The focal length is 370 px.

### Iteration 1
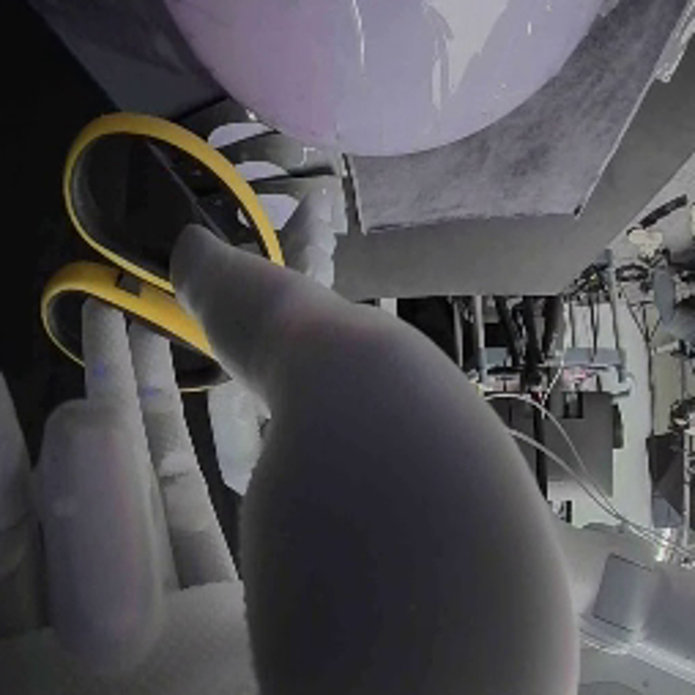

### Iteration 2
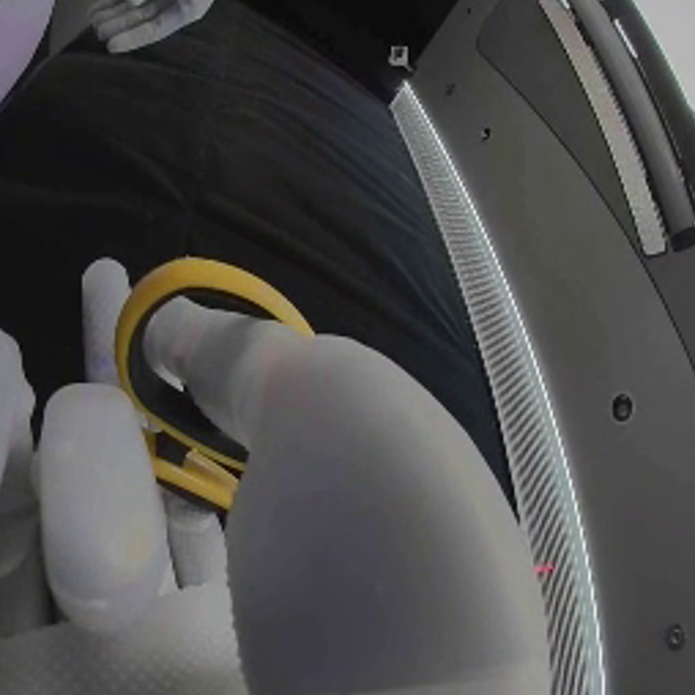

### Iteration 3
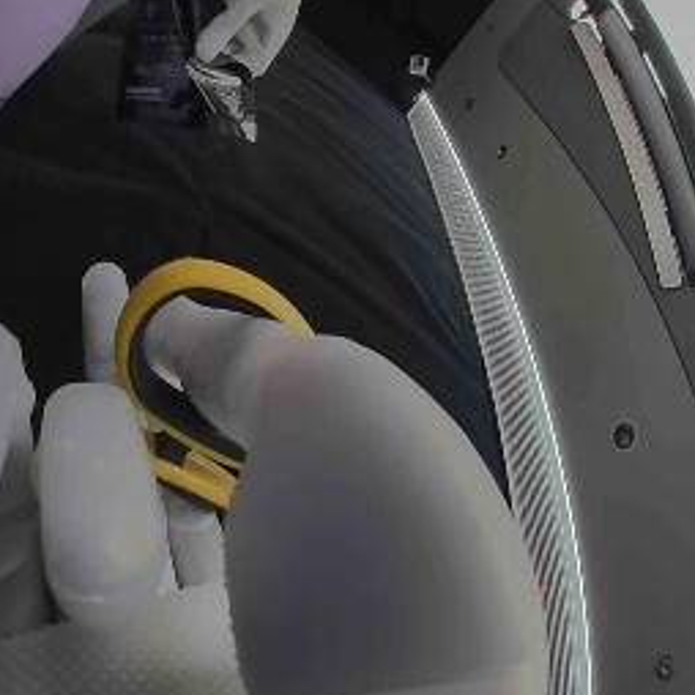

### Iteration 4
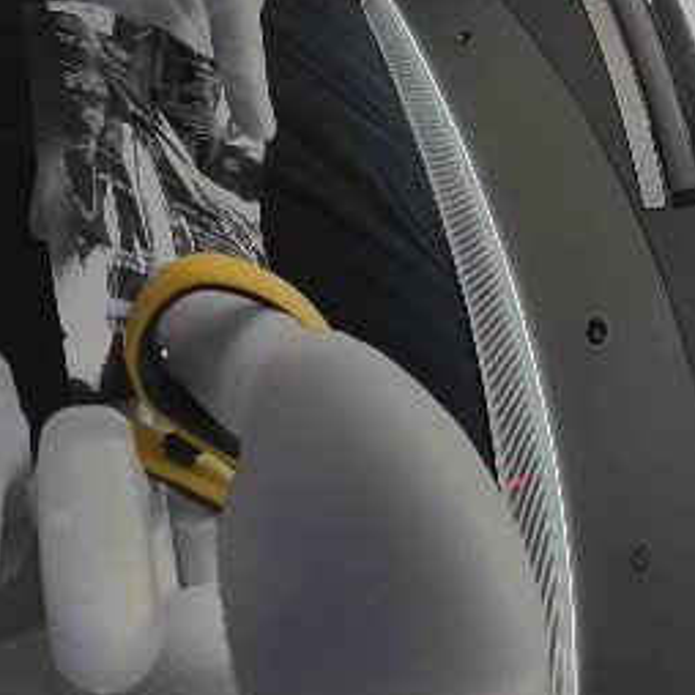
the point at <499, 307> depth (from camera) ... 147.2 cm
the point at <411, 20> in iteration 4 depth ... 197.0 cm
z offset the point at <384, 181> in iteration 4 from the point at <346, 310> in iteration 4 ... 42.2 cm
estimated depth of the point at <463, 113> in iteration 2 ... 211.5 cm
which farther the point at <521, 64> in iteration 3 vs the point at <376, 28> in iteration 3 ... The point at <376, 28> in iteration 3
